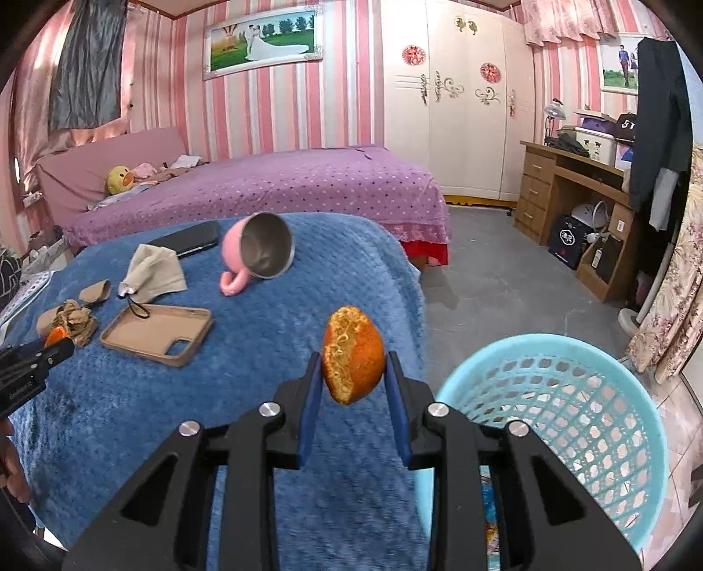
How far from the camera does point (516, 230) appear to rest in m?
1.885

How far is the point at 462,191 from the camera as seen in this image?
2332 mm

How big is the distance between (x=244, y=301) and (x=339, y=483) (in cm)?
21.0

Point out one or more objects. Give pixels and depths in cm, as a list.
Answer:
- orange peel (354, 353): 10.8 cm
- turquoise basket (571, 351): 20.4 cm

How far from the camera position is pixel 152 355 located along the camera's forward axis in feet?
0.654

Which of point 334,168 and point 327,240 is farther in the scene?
point 334,168

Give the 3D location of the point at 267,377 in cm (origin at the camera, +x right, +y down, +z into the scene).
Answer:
(-6.5, 6.8, 19.4)

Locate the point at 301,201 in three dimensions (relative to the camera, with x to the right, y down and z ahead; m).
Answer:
(-0.191, -0.329, 0.976)

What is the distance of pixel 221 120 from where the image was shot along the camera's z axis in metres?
2.338

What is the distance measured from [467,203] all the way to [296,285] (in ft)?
8.371

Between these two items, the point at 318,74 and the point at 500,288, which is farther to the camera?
the point at 318,74

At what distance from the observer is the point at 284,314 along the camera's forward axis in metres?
0.255

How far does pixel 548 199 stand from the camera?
1.474 meters

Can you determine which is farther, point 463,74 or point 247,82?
point 247,82

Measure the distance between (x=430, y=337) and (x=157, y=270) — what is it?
875 millimetres

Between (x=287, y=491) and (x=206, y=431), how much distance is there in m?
0.096

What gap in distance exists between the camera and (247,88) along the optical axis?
217.6cm

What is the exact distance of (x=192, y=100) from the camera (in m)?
2.135
